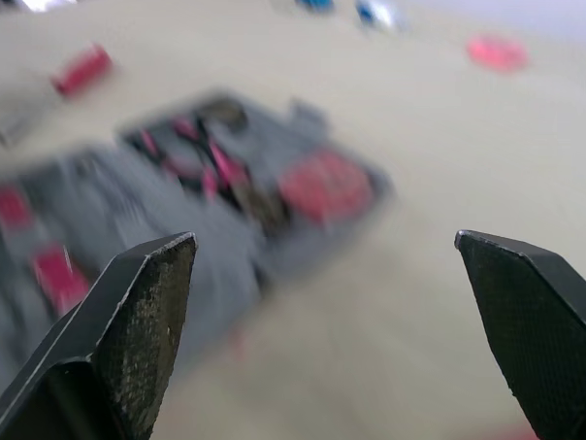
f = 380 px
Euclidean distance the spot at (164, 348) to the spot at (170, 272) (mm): 16
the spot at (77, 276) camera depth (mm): 199
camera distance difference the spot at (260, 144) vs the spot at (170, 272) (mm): 227
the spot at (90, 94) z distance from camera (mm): 394
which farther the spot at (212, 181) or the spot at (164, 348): spot at (212, 181)
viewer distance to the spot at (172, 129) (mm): 312
